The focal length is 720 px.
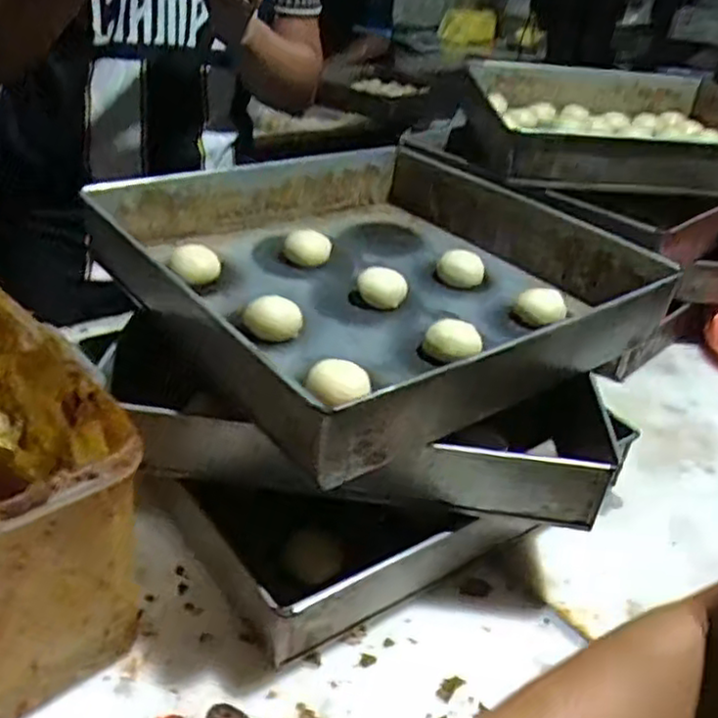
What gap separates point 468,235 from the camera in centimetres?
85.9

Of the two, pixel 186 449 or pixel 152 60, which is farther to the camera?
pixel 152 60

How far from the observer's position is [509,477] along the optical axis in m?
0.548

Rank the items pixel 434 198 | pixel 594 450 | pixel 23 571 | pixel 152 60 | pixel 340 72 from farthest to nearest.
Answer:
pixel 340 72 → pixel 152 60 → pixel 434 198 → pixel 594 450 → pixel 23 571

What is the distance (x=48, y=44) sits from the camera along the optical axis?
3.118ft

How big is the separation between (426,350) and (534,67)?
81.0 centimetres

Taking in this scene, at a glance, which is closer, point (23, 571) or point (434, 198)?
point (23, 571)

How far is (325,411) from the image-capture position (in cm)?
42.9

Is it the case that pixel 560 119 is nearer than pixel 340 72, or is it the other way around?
pixel 560 119

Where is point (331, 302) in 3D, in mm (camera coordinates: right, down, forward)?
(-27, -55, 705)

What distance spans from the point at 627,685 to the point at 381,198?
68.9 centimetres

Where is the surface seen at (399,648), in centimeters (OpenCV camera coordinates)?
(3.1, 22.3, 55.4)

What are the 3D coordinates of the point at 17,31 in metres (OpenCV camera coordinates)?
(-0.446, -0.427, 0.938)

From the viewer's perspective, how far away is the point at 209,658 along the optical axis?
53.3 cm

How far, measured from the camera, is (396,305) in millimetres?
703

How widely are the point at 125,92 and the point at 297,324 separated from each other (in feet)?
1.874

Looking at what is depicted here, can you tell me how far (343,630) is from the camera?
0.548 m

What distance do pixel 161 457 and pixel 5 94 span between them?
69.5cm

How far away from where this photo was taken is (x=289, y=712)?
50.1cm

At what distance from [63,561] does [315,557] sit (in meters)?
0.216

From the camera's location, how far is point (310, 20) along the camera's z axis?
3.683 ft

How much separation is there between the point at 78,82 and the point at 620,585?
912 mm

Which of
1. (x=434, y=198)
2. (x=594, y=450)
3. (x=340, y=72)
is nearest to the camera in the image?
(x=594, y=450)
